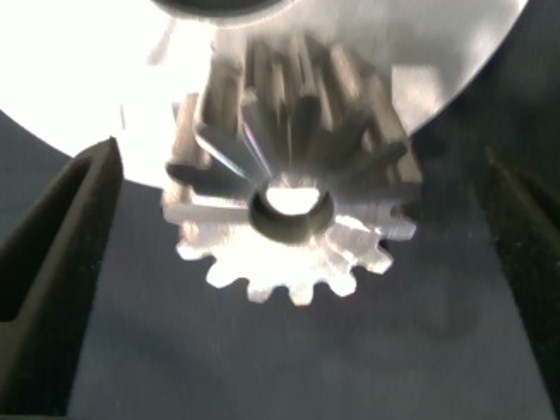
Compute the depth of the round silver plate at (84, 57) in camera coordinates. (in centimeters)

Around 12.7 centimeters

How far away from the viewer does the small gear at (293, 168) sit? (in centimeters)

Around 10.4 centimeters

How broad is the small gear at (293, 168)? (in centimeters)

Around 4.7 centimeters

